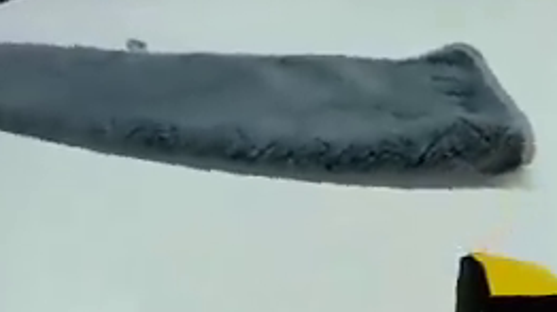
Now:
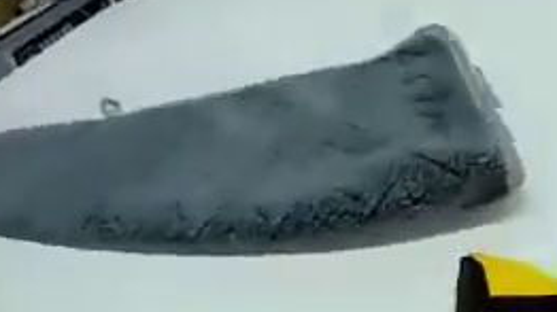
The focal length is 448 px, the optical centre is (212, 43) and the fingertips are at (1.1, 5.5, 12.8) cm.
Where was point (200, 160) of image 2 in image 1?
[246, 101]
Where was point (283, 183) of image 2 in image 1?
[337, 127]
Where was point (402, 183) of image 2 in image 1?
[449, 137]
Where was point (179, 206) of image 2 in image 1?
[241, 129]
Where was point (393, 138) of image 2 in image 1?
[434, 112]
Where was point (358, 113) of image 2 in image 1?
[400, 93]
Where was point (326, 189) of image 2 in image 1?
[381, 135]
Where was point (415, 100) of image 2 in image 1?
[446, 93]
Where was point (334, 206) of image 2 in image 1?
[389, 148]
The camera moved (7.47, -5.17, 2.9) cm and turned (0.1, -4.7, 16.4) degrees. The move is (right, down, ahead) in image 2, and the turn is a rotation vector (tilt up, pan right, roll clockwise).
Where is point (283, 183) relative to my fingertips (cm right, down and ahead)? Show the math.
Match in image 1: (337, 127)
Lens distortion: small
Corrected for the turn = (337, 127) rotated by (-0.1, 4.7, -16.4) degrees = (397, 85)
Shift in x = 397 − 283 = 114 px
Pixels from centre = 397 − 212 = 185 px
Depth = (focal length × move right − pixels from centre × move ahead) ÷ shift = (448 × 7.47 − 185 × 2.9) ÷ 114 = (3346.56 − 536.5) ÷ 114 = 2810.06 ÷ 114 = 24.6 cm
Right of the camera ≈ 4.1 cm
Down from the camera ≈ 8.0 cm
Offset = (right, down, depth) − fingertips = (4.1, 8.0, 24.6) − (1.1, 5.5, 12.8) = (3.0, 2.5, 11.8) cm
Would the fingertips close on that exact spot? no
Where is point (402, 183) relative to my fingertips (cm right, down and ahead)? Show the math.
Match in image 1: (449, 137)
Lens distortion: too large to triangulate
Depth by eye ≈ 18.4 cm
Right of the camera ≈ 8.7 cm
Down from the camera ≈ 6.4 cm
Offset = (right, down, depth) − fingertips = (8.7, 6.4, 18.4) − (1.1, 5.5, 12.8) = (7.6, 0.9, 5.6) cm
Would the fingertips close on that exact spot? no
